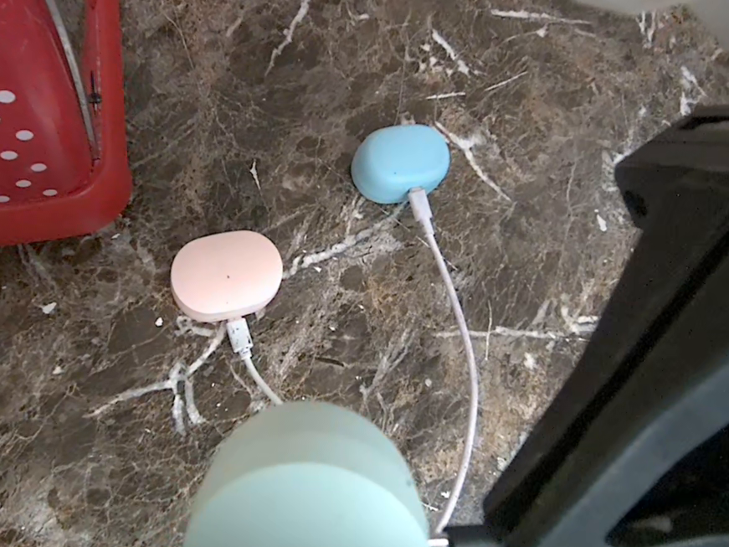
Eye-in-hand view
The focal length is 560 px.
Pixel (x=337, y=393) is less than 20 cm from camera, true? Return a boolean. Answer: False
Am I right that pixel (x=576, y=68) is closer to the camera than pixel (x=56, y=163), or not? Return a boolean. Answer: False
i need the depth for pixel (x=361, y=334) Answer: Its depth is about 32.8 cm.
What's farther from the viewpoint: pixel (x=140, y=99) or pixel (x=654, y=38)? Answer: Pixel (x=654, y=38) is further.
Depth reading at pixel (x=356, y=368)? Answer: Estimated at 32.1 cm.
